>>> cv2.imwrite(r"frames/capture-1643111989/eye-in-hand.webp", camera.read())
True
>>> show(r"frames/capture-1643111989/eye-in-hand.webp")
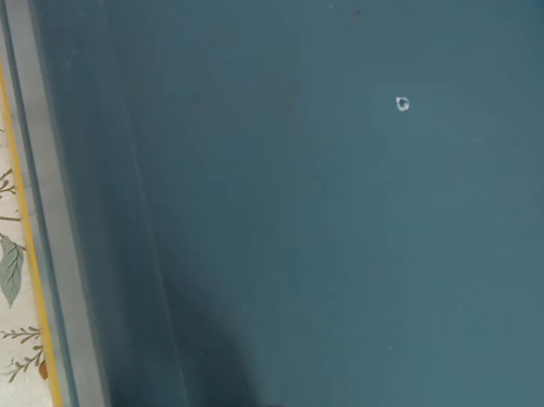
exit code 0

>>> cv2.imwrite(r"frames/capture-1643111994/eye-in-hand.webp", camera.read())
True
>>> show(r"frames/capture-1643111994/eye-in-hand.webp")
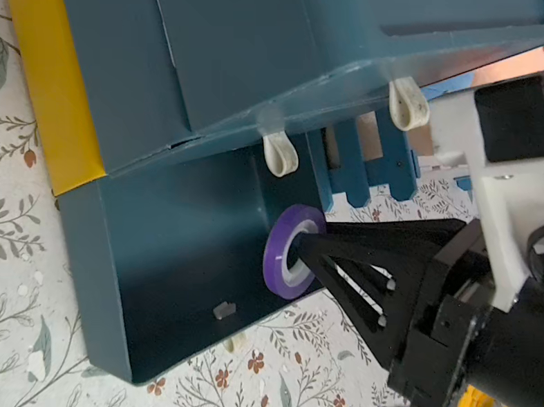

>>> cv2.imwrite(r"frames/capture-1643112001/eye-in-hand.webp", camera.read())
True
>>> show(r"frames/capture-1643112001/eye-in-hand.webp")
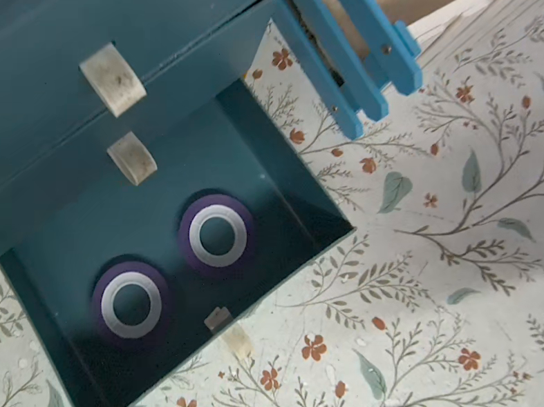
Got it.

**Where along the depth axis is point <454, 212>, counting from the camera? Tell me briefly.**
It's roughly 36.8 cm from the lens.

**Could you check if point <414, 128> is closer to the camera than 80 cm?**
yes

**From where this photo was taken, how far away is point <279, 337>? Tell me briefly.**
Approximately 32.6 cm.

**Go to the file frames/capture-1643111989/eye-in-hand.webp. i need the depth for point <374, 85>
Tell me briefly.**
Close to 13.3 cm.

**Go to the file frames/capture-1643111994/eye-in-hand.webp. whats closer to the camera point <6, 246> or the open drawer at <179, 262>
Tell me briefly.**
Point <6, 246>, I think.

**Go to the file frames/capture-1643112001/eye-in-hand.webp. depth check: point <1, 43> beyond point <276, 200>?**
no

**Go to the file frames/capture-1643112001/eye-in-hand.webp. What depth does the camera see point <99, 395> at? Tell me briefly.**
That's 29.1 cm.

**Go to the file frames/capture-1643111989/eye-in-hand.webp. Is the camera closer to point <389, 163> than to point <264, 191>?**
no

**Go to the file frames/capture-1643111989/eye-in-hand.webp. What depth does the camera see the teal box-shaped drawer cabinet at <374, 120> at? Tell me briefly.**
Close to 13.1 cm.

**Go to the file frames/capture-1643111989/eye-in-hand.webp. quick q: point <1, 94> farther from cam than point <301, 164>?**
yes

